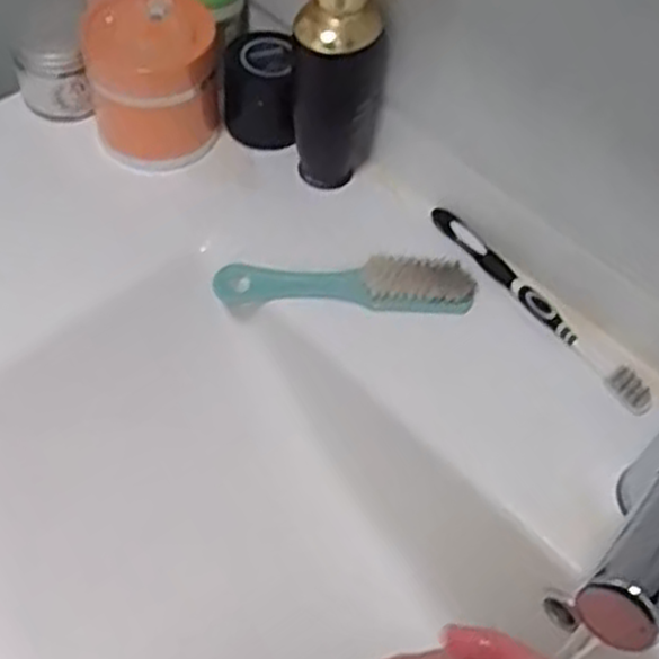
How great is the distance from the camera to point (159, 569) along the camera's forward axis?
1.778 feet

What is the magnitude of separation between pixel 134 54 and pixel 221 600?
13.82 inches

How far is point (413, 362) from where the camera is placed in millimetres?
535

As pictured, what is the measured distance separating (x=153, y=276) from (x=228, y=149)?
12.2cm

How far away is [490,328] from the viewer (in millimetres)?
527

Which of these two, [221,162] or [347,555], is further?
[221,162]

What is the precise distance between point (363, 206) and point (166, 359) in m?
0.173

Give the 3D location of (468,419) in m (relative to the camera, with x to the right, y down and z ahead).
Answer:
(0.084, 0.055, 0.528)

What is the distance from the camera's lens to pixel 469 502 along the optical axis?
0.527 metres

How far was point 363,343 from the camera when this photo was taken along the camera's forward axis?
0.539 m

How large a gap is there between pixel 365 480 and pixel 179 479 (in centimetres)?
11.8

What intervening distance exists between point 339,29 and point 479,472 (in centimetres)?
27.3

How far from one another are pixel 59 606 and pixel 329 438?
0.195 meters

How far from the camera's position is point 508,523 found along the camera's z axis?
516 mm

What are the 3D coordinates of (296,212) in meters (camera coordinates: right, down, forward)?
(-0.023, -0.081, 0.602)

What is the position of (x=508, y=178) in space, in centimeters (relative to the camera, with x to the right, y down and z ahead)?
(11.5, -9.7, 56.3)

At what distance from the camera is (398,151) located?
23.04 inches

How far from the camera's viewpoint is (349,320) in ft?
1.768

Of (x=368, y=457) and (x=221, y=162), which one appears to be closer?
(x=368, y=457)

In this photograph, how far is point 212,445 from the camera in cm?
54.9
